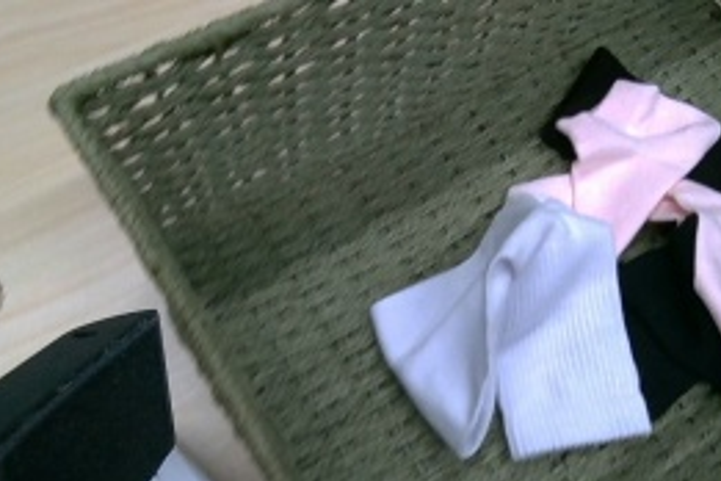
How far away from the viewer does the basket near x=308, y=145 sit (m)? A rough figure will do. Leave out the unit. 0.29
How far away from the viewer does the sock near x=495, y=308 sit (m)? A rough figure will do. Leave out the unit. 0.25
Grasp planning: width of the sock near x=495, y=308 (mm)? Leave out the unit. 119
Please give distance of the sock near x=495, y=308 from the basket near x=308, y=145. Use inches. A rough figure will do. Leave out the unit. 5
